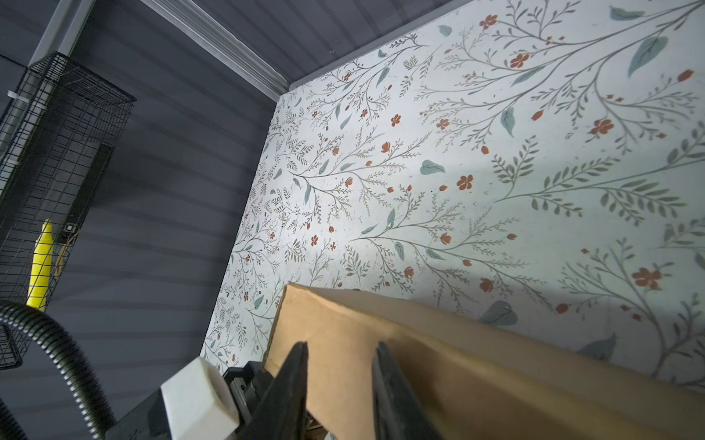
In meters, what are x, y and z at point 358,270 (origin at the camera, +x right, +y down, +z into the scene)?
(0.025, 0.070, 0.328)

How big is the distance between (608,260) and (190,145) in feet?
2.204

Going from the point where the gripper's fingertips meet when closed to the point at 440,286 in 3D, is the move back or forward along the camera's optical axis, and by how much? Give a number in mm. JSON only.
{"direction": "forward", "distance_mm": 158}

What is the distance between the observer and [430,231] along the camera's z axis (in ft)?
0.906

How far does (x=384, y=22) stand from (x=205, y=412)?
1.763 ft

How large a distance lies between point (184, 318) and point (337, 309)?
1.965 ft

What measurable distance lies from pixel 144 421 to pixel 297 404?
0.320 feet

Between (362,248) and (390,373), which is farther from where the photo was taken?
(362,248)

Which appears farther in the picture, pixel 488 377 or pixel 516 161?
pixel 516 161

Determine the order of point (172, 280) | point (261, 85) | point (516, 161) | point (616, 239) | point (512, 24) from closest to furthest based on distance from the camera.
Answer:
point (616, 239) → point (516, 161) → point (512, 24) → point (172, 280) → point (261, 85)

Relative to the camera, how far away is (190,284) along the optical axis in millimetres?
574

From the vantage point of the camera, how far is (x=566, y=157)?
0.212 m

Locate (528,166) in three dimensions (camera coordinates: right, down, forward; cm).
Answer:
(17.6, -4.2, 22.9)

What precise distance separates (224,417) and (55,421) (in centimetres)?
60.9

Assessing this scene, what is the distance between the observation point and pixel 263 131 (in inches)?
26.47

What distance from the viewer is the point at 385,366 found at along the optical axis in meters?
0.079

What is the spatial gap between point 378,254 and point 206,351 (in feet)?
1.538

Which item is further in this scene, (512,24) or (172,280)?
(172,280)

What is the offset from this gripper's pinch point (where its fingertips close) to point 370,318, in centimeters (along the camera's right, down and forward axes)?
(1.5, -0.7, 1.6)

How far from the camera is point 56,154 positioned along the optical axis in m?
0.406

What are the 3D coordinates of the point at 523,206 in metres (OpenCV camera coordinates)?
(0.167, -0.007, 0.224)

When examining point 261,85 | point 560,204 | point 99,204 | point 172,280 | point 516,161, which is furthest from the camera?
point 261,85

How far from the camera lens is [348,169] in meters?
0.395

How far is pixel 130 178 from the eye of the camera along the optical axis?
486 millimetres

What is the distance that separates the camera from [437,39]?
0.344 metres

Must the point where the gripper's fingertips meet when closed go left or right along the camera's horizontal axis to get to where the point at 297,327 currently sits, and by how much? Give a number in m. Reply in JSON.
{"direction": "left", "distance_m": 0.023}

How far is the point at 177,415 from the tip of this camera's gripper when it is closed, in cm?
8.2
